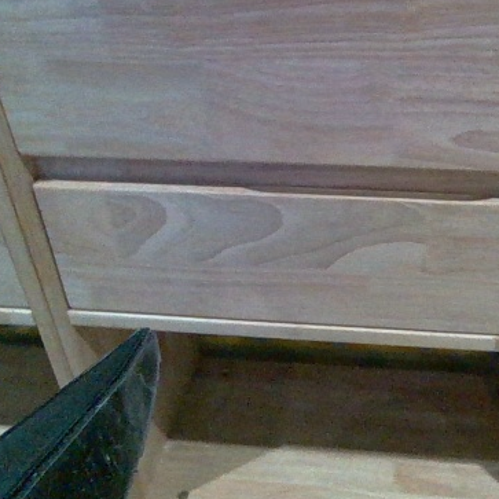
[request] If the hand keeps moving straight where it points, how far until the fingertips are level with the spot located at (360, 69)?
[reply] 30.0 cm
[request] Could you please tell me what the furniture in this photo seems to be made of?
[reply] It seems to be made of light-coloured wood with a visible grain.
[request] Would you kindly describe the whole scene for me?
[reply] This is a close view of a piece of furniture with wide horizontal panels, one of which has a shallow cut-out along its top edge. Below the panels is an open, shadowy space that looks empty. A dark, pointed object, probably part of the gripper, reaches in from the lower left.
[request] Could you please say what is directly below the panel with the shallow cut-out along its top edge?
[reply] An open compartment
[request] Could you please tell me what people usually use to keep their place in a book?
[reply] A bookmark
